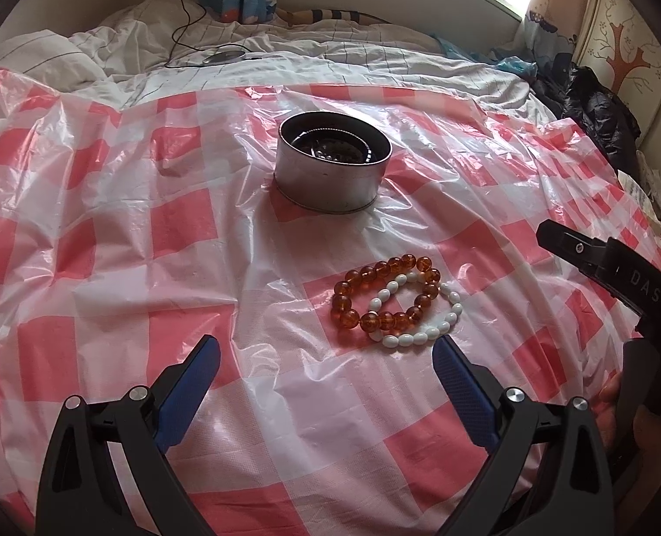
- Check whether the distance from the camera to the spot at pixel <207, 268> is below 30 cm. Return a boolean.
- true
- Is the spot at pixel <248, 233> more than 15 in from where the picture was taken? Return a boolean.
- false
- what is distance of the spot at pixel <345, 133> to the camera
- It's about 23.2 cm away.
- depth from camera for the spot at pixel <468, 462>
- Somewhere near 10.8 cm.
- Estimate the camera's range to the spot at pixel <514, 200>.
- Somewhere near 26.6 cm.
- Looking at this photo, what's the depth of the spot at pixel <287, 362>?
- Its depth is about 14.0 cm.
